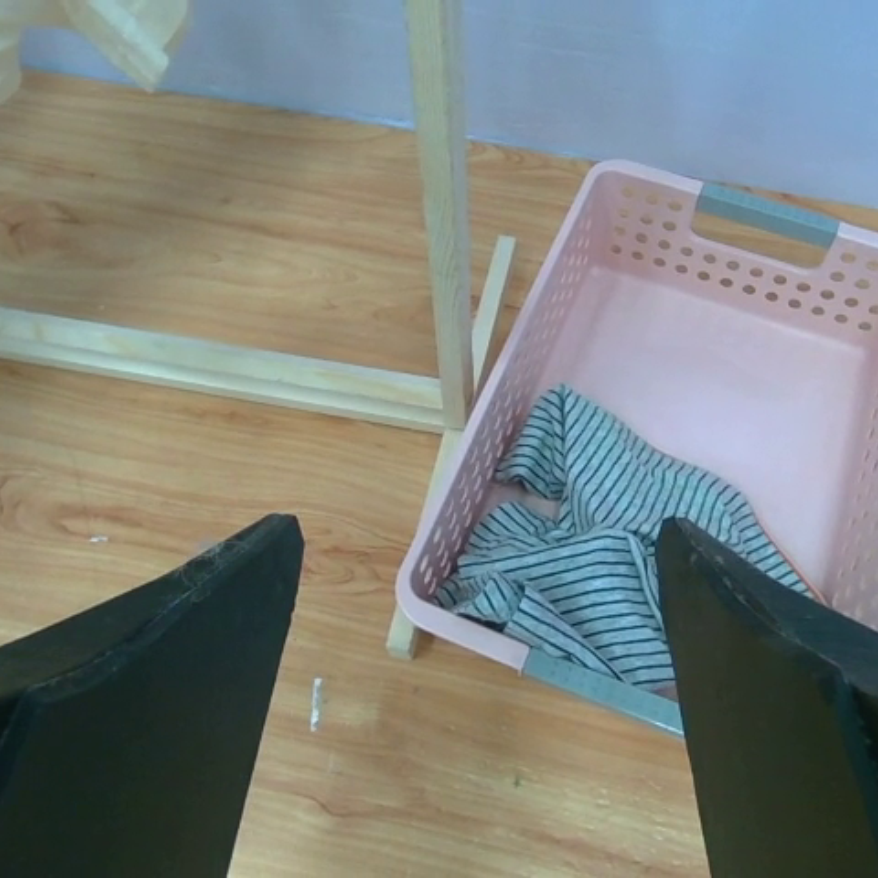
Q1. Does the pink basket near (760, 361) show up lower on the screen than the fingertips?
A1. no

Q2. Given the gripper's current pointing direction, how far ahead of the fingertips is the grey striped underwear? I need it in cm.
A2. roughly 8.4 centimeters

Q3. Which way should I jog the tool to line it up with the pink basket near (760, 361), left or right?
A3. right

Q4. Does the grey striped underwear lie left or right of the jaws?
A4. right

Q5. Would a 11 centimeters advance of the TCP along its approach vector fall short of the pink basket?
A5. yes

